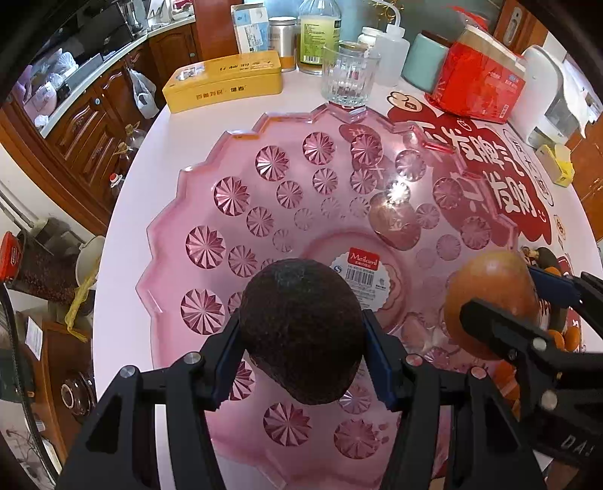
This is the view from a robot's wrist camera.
Prompt: Please determine how far apart the spot at pixel (472, 336) and the spot at pixel (278, 418) are. Answer in cm. Format: JSON
Response: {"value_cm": 11.3}

Prompt: Please determine how far apart the spot at pixel (234, 401) and the spot at pixel (440, 271) are. Answer in cm. Format: JSON
Response: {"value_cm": 18.4}

Prompt: Please determine how far apart the spot at pixel (469, 162) and the spot at pixel (196, 166) are. Answer in cm. Format: JSON
Response: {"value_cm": 35.3}

Prompt: Which lies at the greater depth: the spot at pixel (196, 166) or the spot at pixel (440, 271)? Format: JSON
Response: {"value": "spot at pixel (440, 271)"}

Prompt: Which is closer to where the photo was taken from, the spot at pixel (469, 162) or the spot at pixel (234, 401)? Format: JSON
Response: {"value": "spot at pixel (234, 401)"}

Prompt: Depth check: which is nearer the camera, the spot at pixel (278, 418) or the spot at pixel (472, 336)? Format: JSON
Response: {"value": "spot at pixel (472, 336)"}

Prompt: How far is the spot at pixel (344, 169) from me, looking through this camera? Answer in cm. Format: JSON
Response: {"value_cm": 19.2}

